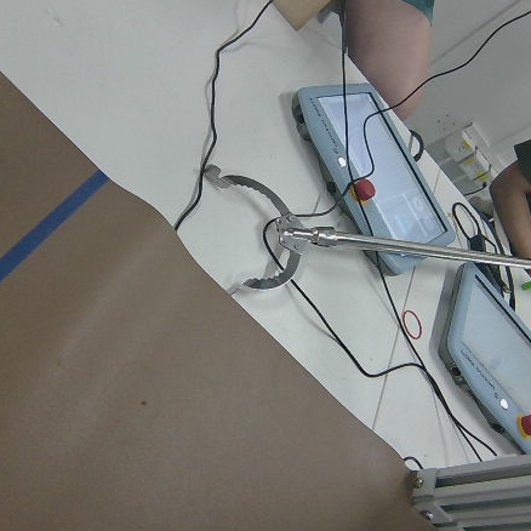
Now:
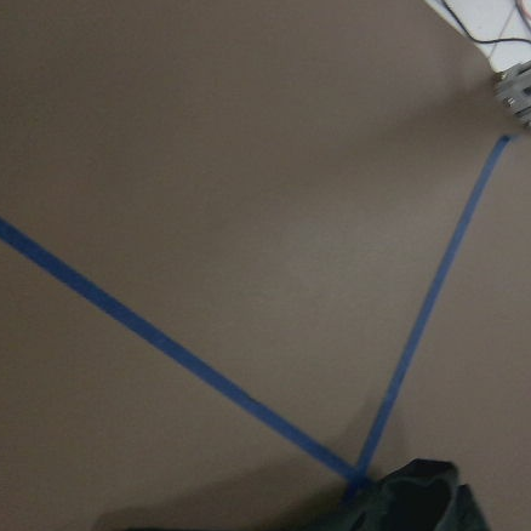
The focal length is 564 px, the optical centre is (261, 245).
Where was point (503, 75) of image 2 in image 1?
[419, 479]
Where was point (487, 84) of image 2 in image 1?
[402, 488]
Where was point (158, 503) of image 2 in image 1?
out of view
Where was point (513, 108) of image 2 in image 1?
[432, 520]
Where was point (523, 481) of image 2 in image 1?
out of view
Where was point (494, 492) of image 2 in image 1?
out of view
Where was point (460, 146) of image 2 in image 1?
out of view
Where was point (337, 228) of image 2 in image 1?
out of view
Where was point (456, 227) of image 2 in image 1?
out of view
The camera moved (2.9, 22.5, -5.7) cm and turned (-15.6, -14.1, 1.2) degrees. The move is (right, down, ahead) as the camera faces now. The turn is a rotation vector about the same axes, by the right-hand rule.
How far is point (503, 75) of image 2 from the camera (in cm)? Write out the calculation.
Same point in image 1: (419, 479)
Lens distortion: small
Without the rotation = (419, 479) rotated by (15.6, 14.1, -1.2) degrees = (569, 323)
Shift in y = 323 - 75 = 248 px
Pixels from centre = 323 - 245 = 78 px
Depth = (focal length * move down - pixels from centre * move ahead) / shift = (564 * 22.5 - 78 * (-5.7)) / 248 = (12690 - (-444.6)) / 248 = 13134.6 / 248 = 53.0 cm
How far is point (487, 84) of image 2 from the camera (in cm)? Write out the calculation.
Same point in image 1: (402, 488)
Lens distortion: small
Without the rotation = (402, 488) rotated by (15.6, 14.1, -1.2) degrees = (549, 330)
Shift in y = 330 - 84 = 246 px
Pixels from centre = 330 - 245 = 85 px
Depth = (focal length * move down - pixels from centre * move ahead) / shift = (564 * 22.5 - 85 * (-5.7)) / 246 = (12690 - (-484.5)) / 246 = 13174.5 / 246 = 53.6 cm
